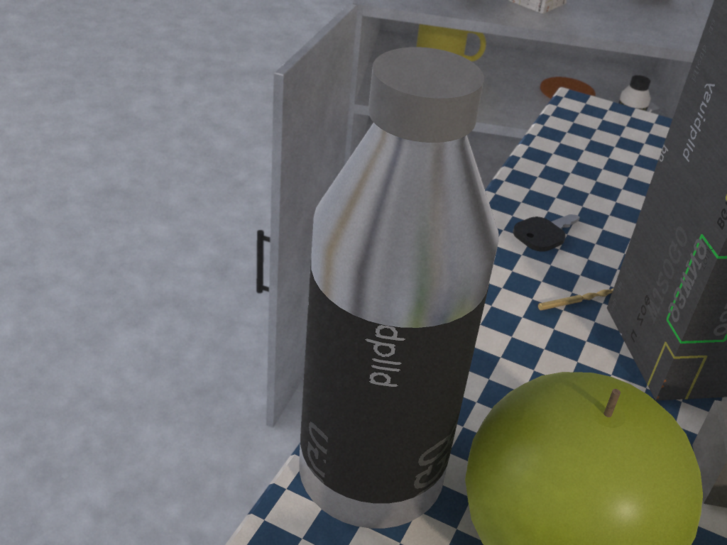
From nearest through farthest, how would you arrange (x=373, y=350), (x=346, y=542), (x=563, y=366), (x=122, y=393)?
1. (x=373, y=350)
2. (x=346, y=542)
3. (x=563, y=366)
4. (x=122, y=393)

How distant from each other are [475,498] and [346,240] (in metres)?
0.100

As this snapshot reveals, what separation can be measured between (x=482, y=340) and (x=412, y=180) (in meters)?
0.177

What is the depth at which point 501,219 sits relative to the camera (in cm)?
47.4

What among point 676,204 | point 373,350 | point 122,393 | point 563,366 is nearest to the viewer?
point 373,350

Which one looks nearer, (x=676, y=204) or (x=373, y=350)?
(x=373, y=350)

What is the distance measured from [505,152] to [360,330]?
1.492 meters

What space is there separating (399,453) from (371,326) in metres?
0.057

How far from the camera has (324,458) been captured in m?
0.301

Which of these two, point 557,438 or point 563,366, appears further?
point 563,366

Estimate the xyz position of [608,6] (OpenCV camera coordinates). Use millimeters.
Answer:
(400, -435, 1418)

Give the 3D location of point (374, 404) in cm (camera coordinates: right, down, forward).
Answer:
(0.3, 4.2, 27.3)

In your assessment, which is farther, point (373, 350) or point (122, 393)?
point (122, 393)

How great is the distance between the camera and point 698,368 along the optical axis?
366mm

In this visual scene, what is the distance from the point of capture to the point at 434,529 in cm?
31.6

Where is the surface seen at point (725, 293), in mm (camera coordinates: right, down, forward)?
(141, 8, 339)

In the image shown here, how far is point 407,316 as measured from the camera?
0.818ft

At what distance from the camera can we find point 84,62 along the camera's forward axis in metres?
2.607

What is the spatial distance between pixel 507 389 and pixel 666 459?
4.48 inches

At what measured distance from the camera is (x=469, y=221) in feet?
0.801

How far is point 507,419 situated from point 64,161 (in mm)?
2092

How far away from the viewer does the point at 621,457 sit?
26.0cm

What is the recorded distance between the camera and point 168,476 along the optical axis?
147.0 cm
